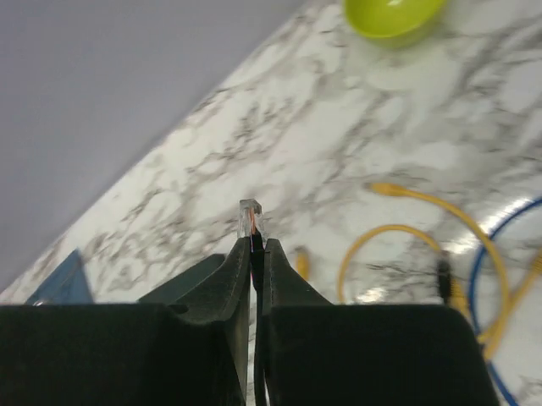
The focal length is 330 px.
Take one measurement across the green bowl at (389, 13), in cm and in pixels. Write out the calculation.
Actual span ≈ 8.7 cm
Edge pixels: (348, 23), (435, 23)
Span in pixels = 435 − 348 = 87 px
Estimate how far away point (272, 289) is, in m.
0.089
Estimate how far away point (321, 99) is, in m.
0.421
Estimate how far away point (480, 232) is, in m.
0.312
